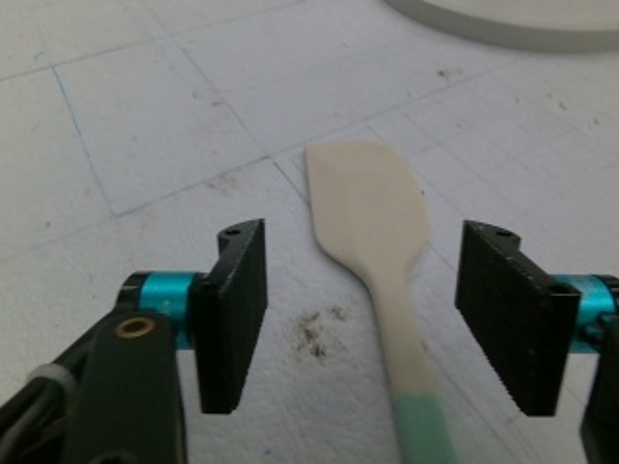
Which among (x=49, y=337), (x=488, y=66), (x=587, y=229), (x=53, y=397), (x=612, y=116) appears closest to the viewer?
(x=53, y=397)

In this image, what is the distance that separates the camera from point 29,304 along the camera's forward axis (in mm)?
138

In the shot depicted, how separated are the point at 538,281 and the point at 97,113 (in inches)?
8.06

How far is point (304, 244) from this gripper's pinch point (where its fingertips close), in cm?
4.0

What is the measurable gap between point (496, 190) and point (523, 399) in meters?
0.11

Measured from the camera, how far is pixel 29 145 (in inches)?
7.47

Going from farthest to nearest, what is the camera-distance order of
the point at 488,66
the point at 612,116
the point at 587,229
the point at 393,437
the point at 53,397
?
1. the point at 488,66
2. the point at 612,116
3. the point at 587,229
4. the point at 393,437
5. the point at 53,397

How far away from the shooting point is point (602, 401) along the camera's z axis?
2.46 inches

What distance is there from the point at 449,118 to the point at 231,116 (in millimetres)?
103

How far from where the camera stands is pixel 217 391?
76 mm

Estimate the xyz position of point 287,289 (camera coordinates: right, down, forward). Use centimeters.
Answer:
(-0.7, 1.9, 13.8)

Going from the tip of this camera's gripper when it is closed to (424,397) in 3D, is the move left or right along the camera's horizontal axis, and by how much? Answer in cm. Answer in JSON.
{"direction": "right", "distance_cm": 1.8}

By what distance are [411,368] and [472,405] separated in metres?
0.02

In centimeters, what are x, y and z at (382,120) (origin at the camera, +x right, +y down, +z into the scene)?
(3.4, -5.2, 19.4)

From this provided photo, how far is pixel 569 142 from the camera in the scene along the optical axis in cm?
18.1

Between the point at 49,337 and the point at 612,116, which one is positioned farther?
the point at 612,116

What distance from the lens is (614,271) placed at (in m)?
0.14

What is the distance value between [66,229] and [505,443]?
0.16 m

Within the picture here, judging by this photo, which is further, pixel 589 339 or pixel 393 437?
pixel 393 437

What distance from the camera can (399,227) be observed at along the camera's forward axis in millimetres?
153

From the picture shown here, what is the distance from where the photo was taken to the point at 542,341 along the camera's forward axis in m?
0.07

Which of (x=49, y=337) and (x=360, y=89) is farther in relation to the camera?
(x=360, y=89)

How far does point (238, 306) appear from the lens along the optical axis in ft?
0.27

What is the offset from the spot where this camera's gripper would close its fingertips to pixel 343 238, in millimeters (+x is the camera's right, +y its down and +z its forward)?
(-1, -5, 35)

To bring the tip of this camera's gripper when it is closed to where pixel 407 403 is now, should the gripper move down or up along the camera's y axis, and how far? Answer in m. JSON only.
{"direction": "down", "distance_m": 0.039}

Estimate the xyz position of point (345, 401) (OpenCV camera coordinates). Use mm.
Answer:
(10, 46, 115)

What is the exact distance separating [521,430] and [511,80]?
175 millimetres
